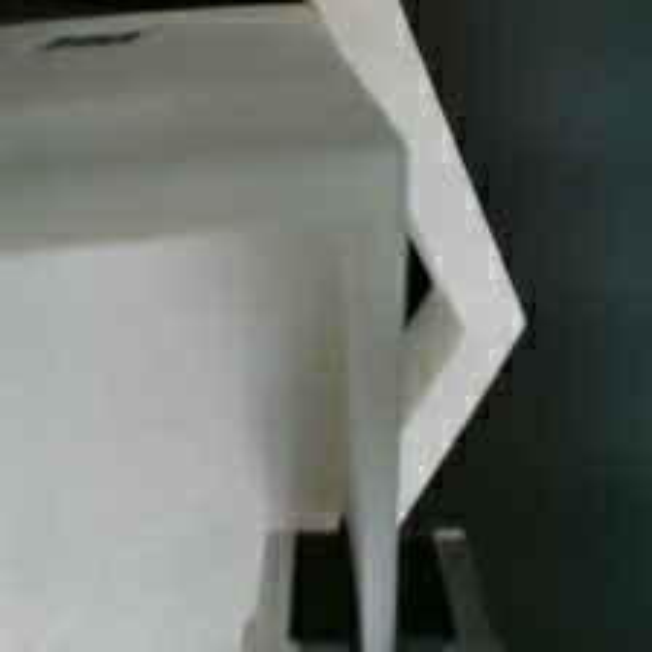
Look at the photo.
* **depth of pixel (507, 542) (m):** 0.25
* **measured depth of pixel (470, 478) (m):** 0.23
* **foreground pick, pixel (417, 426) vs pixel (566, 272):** pixel (417, 426)
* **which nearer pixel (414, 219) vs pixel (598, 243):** pixel (414, 219)
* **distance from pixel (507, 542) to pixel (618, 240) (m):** 0.10
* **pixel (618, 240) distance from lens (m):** 0.22
